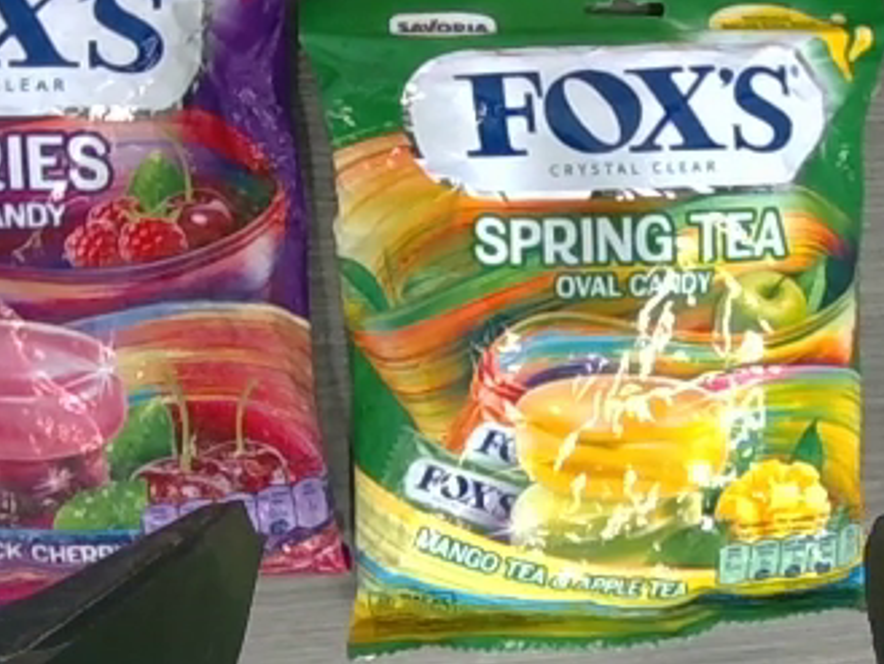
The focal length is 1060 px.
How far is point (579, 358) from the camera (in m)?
0.239
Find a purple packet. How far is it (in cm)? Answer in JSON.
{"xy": [12, 211], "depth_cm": 20.9}
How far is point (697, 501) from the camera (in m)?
0.255
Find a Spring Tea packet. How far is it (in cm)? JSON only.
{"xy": [603, 170], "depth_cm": 23.1}
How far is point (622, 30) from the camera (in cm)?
23.9
